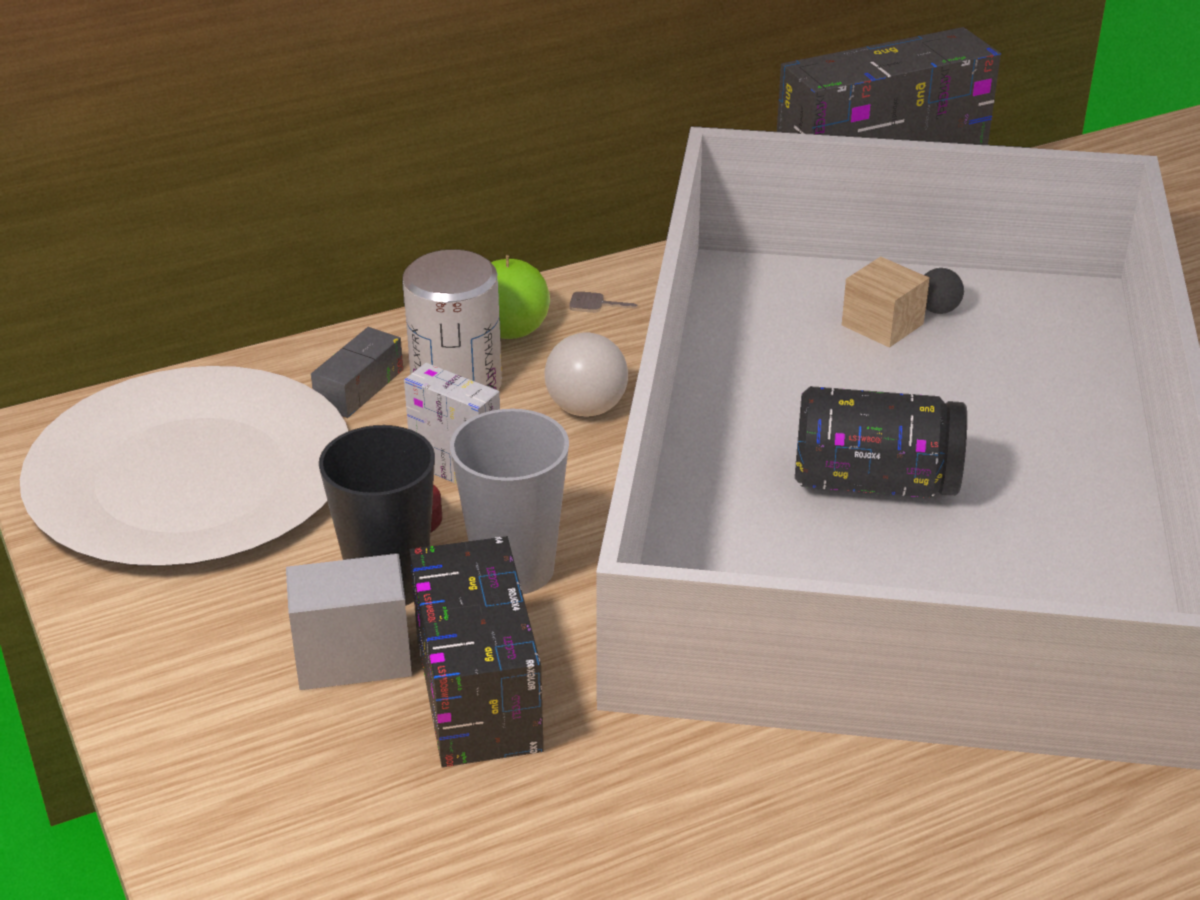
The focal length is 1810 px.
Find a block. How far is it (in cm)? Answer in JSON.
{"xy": [348, 621], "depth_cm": 117.7}
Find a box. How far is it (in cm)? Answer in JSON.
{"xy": [359, 370], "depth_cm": 144.6}
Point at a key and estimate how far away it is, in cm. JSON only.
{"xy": [593, 302], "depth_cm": 158.2}
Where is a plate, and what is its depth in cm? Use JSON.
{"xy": [181, 465], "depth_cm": 139.6}
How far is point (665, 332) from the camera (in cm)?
136.0
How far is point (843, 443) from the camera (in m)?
1.322
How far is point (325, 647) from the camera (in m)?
1.187
